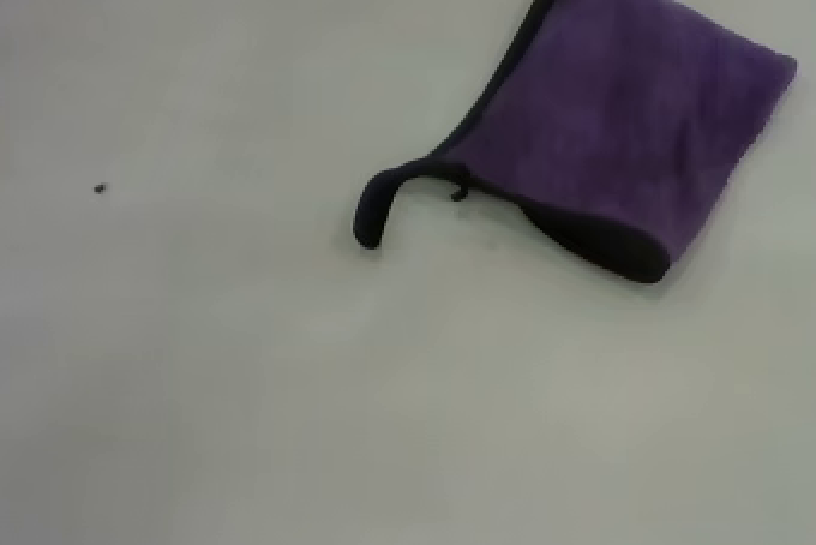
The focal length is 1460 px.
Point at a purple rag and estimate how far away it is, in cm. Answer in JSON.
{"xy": [620, 109], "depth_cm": 57.8}
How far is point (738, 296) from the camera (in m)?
0.544
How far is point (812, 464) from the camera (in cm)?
51.2
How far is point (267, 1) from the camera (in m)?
0.606
